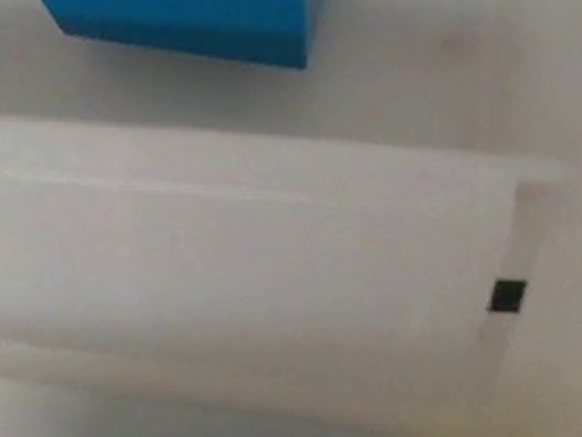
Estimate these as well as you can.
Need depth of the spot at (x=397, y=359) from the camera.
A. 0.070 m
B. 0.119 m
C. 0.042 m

A

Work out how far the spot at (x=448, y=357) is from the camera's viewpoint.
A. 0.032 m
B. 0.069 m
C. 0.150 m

B

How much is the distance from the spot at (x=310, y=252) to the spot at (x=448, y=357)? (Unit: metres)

0.014 m

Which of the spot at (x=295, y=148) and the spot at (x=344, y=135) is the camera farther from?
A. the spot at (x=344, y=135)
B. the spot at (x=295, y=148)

A

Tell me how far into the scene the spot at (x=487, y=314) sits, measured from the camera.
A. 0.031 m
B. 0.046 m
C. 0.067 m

C

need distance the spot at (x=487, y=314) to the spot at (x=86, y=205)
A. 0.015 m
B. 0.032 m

B

